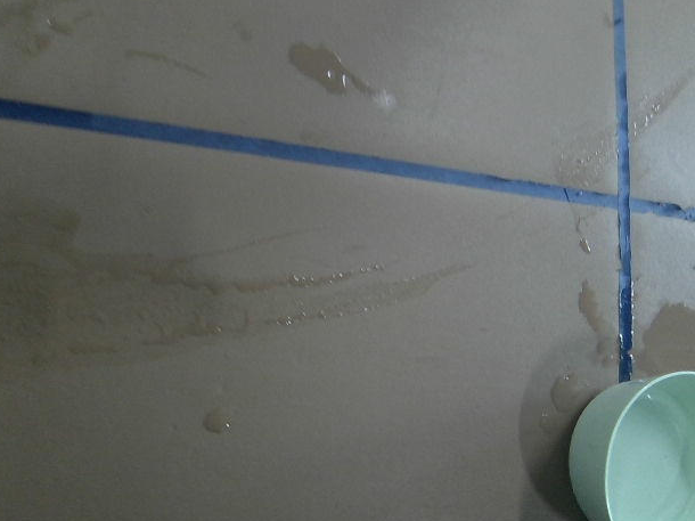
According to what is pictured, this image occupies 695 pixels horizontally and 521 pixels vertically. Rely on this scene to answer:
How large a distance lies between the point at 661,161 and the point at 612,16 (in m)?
0.110

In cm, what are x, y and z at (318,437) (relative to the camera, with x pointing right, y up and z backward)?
(-1.6, -9.6, -28.6)

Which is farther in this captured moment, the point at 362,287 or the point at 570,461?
the point at 570,461

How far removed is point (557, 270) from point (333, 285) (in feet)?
0.495

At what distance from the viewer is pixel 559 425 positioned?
330 millimetres

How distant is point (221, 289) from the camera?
0.921 feet

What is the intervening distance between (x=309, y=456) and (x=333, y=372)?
46mm

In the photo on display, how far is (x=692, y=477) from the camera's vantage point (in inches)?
13.45

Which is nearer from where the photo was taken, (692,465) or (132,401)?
(132,401)

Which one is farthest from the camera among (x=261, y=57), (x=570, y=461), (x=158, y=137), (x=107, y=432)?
(x=570, y=461)

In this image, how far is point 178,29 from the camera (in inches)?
11.42

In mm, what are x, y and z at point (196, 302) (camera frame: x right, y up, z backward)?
(-79, -22, -276)

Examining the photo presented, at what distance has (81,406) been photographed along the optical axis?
0.256 metres

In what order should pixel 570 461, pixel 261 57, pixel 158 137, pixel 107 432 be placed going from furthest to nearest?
pixel 570 461 → pixel 261 57 → pixel 158 137 → pixel 107 432

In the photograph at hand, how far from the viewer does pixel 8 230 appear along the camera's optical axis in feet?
0.838

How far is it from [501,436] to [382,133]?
0.195 m

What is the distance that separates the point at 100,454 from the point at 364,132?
0.221m

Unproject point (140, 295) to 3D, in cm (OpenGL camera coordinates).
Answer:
(-10.5, -1.8, -26.9)

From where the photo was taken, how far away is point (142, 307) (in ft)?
0.881

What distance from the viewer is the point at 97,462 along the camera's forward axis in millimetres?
255

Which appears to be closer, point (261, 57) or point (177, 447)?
point (177, 447)

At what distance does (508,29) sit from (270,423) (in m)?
0.291

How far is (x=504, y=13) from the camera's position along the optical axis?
0.353 m
